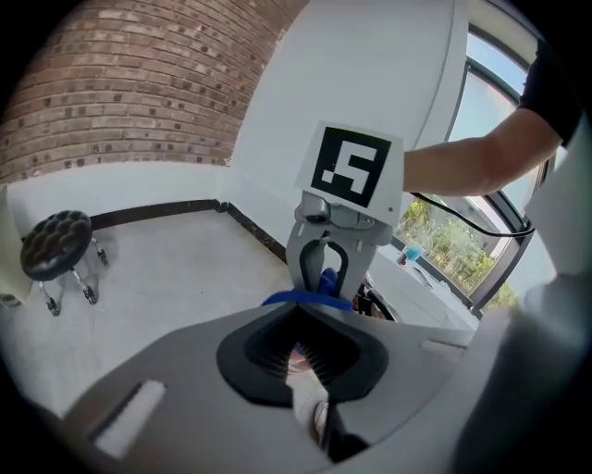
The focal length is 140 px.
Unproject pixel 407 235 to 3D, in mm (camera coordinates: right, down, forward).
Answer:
(740, 0, 771)

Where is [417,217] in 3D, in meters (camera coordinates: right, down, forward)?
(0.783, -0.118, 0.717)

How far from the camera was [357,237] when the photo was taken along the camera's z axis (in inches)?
5.45

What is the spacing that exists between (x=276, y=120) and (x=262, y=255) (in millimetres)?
823

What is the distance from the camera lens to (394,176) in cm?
8.5

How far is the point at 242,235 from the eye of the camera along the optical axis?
36.06 inches

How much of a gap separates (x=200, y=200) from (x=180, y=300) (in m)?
0.73

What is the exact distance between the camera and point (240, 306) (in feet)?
1.71

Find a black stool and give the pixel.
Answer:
(57, 245)

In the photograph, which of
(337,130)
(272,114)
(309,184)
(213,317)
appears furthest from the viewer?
(272,114)

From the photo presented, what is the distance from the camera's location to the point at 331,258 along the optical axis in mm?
699

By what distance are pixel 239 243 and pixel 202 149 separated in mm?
671

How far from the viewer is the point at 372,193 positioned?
0.324 feet

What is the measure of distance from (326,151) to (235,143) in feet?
3.61

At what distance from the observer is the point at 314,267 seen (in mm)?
183

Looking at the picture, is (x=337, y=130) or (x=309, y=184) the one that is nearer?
(x=337, y=130)

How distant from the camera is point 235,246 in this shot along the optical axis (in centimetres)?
80.3

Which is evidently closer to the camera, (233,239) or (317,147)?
(317,147)
